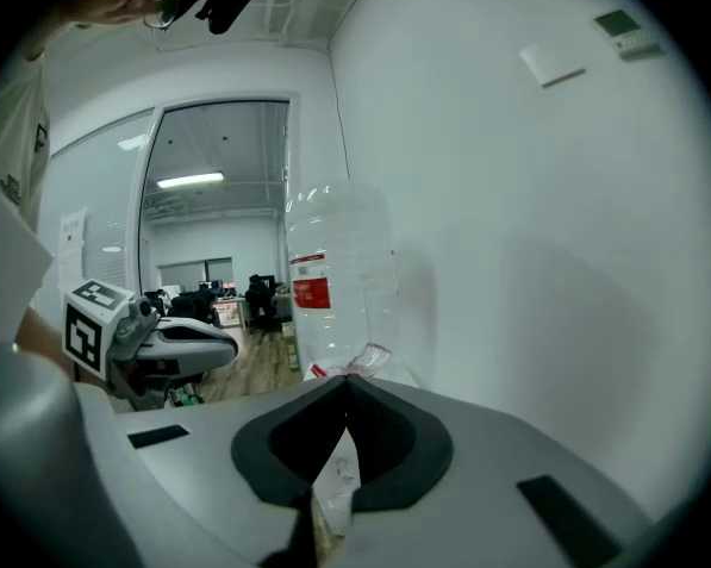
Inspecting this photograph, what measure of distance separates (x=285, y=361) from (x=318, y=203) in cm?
213.2

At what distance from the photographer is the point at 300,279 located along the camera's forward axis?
1.149 feet

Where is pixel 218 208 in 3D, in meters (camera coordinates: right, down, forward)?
(-3.185, -1.780, 3.395)

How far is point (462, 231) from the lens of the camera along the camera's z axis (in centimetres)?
32.8

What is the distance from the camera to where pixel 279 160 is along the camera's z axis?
9.683 feet

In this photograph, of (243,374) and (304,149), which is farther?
(243,374)

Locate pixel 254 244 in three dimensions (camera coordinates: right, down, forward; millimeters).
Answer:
(-2278, -898, 3674)

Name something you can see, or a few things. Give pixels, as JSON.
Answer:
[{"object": "glass partition", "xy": [214, 223]}]

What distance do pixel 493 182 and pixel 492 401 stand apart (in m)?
0.41

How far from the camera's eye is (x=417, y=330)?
0.49 m

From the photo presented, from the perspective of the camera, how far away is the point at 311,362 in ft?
1.33

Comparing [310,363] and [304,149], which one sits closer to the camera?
[310,363]

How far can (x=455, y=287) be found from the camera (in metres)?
0.36

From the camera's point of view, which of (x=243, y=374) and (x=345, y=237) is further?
(x=243, y=374)

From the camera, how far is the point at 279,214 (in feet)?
12.46

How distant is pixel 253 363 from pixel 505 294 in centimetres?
244.9

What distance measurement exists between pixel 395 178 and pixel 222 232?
4417 mm

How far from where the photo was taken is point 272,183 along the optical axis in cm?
343.6
